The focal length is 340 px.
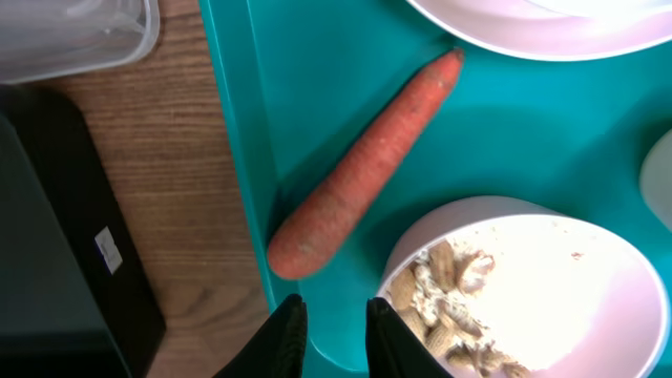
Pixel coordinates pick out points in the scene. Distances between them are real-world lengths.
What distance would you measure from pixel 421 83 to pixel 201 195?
12.7 cm

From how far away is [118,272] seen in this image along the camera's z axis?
18.2 centimetres

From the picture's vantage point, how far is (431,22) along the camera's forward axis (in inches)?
5.65

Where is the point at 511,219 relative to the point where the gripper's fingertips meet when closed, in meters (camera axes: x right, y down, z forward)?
(0.067, -0.022, 0.033)

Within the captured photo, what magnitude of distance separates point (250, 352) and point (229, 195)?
0.434ft

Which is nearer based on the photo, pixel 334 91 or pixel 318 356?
pixel 334 91

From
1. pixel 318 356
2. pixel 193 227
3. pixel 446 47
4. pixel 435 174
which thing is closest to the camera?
pixel 446 47

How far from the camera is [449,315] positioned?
0.16m

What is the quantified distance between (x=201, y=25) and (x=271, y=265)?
0.12 metres

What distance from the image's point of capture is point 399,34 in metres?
0.15

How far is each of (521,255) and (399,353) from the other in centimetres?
11.8

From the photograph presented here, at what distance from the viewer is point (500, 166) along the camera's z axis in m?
0.16

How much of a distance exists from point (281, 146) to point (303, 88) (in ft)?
0.10

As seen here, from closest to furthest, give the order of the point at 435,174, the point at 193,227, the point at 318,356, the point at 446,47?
the point at 446,47 → the point at 435,174 → the point at 193,227 → the point at 318,356

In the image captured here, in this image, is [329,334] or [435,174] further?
[329,334]

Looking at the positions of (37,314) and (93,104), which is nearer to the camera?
(93,104)

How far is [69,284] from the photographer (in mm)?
215

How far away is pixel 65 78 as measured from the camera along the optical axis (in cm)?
16.9

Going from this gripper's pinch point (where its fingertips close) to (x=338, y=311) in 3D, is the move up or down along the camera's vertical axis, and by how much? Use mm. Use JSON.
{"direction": "down", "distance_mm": 39}

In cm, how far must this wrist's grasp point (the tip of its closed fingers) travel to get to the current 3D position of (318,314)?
12.1

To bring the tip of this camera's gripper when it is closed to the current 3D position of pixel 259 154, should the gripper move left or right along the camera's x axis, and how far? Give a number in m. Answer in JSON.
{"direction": "left", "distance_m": 0.036}

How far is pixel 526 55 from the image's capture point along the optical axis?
12.4 cm

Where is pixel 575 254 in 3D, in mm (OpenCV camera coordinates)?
(107, 29, 151)

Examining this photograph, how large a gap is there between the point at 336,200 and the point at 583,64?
12.1 cm

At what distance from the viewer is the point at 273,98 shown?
0.16m

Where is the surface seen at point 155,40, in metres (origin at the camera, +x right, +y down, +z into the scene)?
(-0.082, -0.068, 0.153)

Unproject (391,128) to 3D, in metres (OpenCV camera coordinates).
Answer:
(0.023, -0.026, 0.143)
